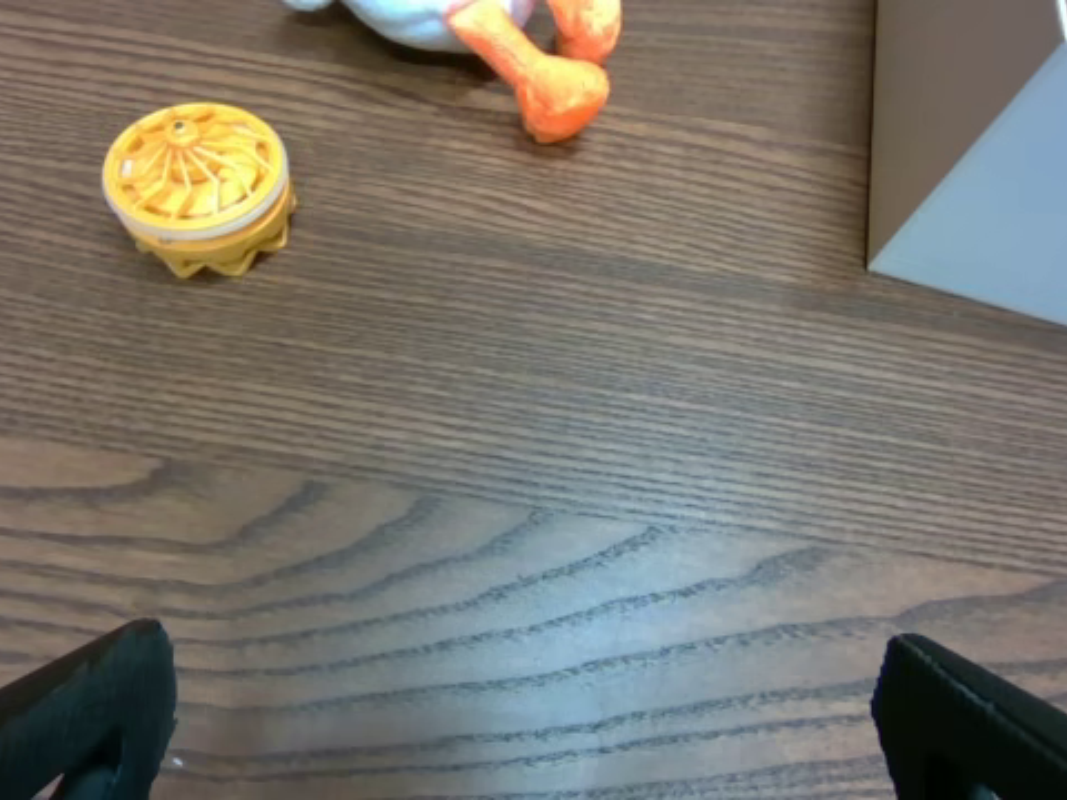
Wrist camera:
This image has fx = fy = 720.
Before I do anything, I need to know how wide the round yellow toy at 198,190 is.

5.1 cm

